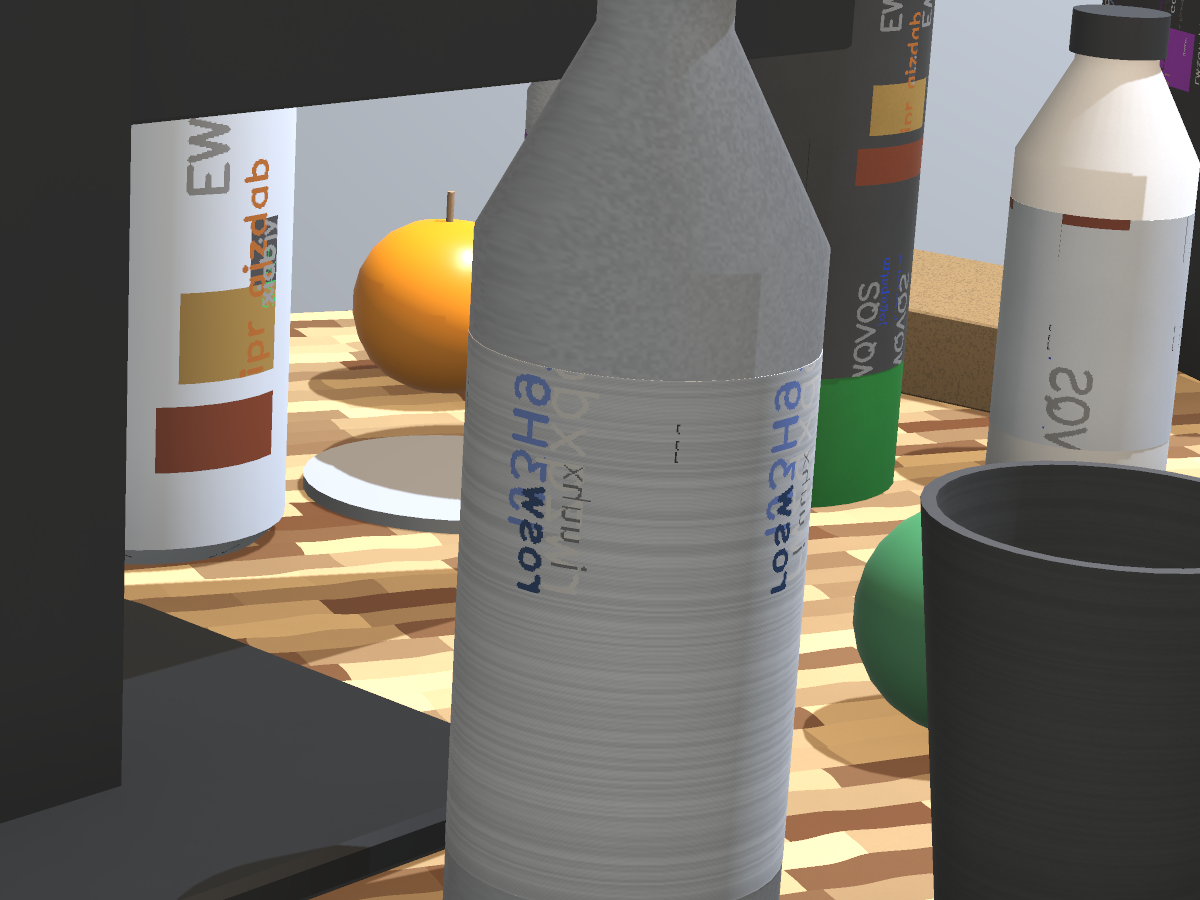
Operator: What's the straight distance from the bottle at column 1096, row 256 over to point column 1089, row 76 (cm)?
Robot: 5.5 centimeters
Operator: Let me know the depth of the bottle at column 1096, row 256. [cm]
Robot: 90.8 centimeters
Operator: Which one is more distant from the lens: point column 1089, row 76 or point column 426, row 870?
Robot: point column 1089, row 76
